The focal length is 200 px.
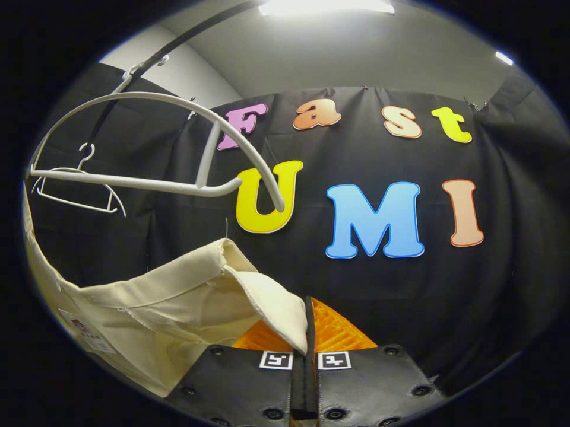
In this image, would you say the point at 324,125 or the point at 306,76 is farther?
the point at 306,76

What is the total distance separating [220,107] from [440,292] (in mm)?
1562

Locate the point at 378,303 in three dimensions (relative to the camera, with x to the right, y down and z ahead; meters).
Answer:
(0.303, 0.342, 0.506)

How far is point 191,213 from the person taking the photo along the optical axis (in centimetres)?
80.8

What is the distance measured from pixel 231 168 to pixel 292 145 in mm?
310

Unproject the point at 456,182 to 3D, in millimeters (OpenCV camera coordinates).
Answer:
(633, -138, 481)

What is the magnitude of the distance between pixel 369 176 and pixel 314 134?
0.323 meters

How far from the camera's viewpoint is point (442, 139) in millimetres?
545

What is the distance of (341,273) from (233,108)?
114.2cm

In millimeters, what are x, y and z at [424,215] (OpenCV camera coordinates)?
(472, 5, 518)

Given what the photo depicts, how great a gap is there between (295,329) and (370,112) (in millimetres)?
933

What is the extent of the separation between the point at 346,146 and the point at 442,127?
0.499 meters

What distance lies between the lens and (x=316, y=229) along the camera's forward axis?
0.644 meters

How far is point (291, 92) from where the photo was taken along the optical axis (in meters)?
0.881

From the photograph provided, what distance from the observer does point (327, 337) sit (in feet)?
0.268

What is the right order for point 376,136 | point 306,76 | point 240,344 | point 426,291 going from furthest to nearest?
point 306,76, point 376,136, point 426,291, point 240,344

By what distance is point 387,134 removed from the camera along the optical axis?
2.095 feet

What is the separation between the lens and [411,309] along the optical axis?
1.495ft

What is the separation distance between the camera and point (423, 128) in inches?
23.12

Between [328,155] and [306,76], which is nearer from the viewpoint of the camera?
[328,155]

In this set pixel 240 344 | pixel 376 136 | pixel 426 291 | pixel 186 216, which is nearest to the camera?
pixel 240 344

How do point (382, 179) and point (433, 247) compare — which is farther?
point (382, 179)

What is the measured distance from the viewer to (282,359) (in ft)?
0.200
